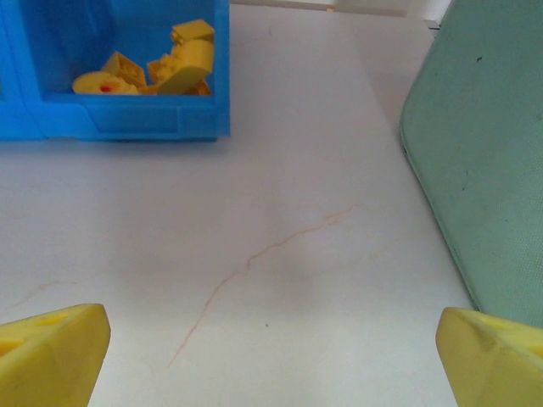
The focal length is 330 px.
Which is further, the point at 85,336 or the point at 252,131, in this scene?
the point at 252,131

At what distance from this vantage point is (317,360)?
0.21 m

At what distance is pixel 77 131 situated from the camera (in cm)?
26.8

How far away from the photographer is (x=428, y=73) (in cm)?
28.6

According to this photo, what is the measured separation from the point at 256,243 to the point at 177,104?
0.12 m

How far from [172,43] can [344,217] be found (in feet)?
0.98

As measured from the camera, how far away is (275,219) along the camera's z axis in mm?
270

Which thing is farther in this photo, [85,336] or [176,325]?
[176,325]

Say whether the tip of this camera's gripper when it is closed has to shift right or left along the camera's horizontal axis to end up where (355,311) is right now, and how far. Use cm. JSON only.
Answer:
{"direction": "right", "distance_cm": 5.8}

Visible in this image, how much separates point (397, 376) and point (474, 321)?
0.501ft

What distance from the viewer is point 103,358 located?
9.2 cm

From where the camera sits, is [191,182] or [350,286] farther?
[191,182]

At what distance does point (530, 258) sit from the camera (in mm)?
198

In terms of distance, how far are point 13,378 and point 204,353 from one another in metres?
0.16

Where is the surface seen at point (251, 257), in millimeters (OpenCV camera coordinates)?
(-14, 40, 247)

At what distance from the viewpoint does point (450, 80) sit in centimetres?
26.1

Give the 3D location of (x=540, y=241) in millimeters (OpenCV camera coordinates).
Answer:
(157, 22, 192)

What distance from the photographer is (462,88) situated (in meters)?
0.25

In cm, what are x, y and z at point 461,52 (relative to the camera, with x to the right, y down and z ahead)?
(14.4, -11.3, 24.8)

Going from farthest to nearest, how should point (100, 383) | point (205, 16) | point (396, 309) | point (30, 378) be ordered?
point (205, 16)
point (396, 309)
point (100, 383)
point (30, 378)

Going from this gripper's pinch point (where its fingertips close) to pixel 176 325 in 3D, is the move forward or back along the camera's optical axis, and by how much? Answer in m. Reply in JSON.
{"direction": "forward", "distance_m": 0.120}

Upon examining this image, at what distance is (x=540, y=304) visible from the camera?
0.19 meters

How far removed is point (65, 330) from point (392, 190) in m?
0.28

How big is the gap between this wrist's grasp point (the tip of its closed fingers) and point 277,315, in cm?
13.6

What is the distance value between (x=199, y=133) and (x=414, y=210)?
19.6 centimetres

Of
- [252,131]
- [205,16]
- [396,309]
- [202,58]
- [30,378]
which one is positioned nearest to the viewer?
[30,378]

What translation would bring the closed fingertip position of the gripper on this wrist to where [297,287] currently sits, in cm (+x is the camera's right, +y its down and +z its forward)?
(1.8, 2.6, 14.3)
